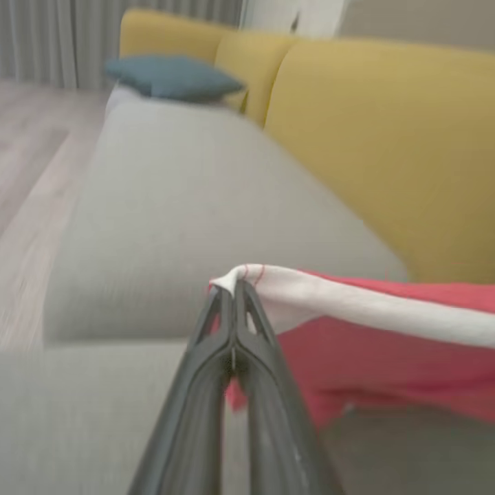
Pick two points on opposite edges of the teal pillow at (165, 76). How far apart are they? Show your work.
True size ≈ 59.7 cm
Edge pixels: (105, 69), (242, 85)
Apparent size = √((242 - 105)² + (85 - 69)²) = 138 px
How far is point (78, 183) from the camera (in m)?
1.37
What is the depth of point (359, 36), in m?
1.29
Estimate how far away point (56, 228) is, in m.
1.06
